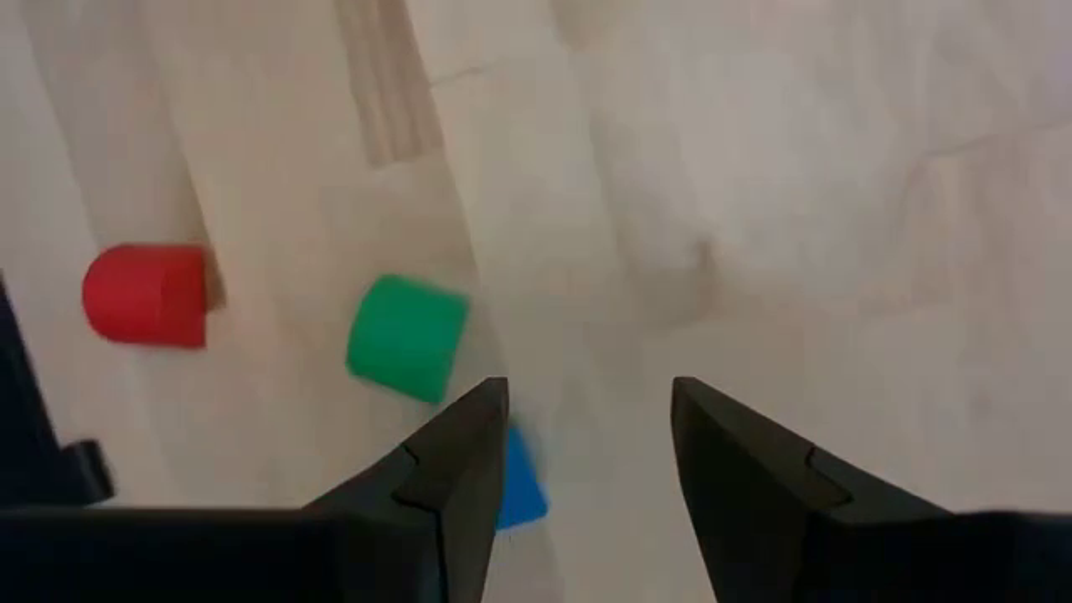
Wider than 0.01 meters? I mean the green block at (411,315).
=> yes
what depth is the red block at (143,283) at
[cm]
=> Its depth is about 17.7 centimeters.
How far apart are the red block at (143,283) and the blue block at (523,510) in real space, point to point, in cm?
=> Around 14.4 centimeters.
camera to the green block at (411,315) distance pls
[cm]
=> The depth is 16.8 centimeters.
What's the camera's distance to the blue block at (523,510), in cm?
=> The camera is 16.3 centimeters from the blue block at (523,510).
